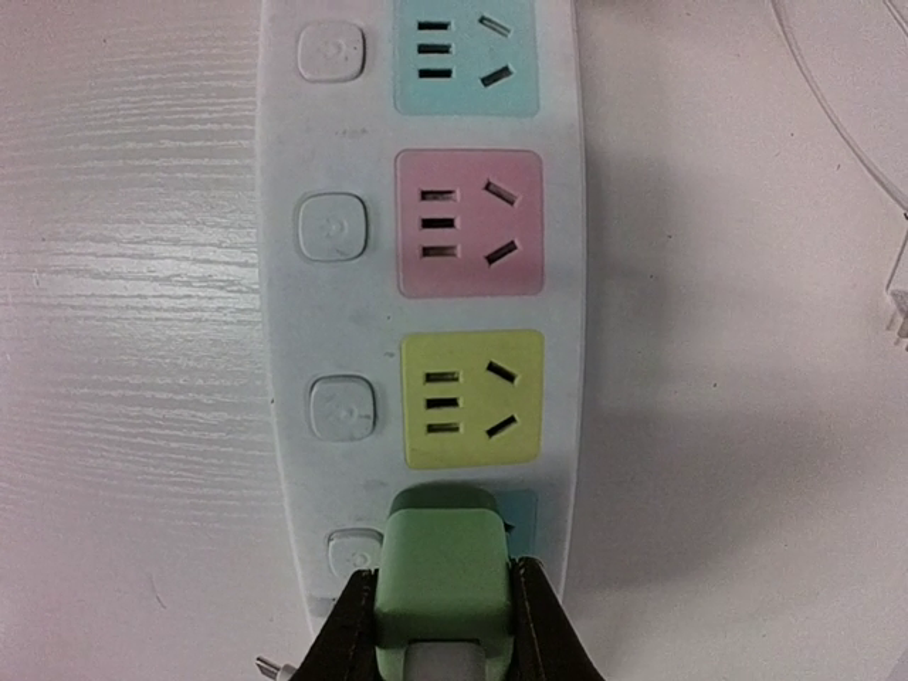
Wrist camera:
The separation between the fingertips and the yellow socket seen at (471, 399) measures 1.8 inches.
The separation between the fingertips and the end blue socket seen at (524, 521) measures 1.4 inches.
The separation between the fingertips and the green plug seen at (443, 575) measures 0.5 inches.
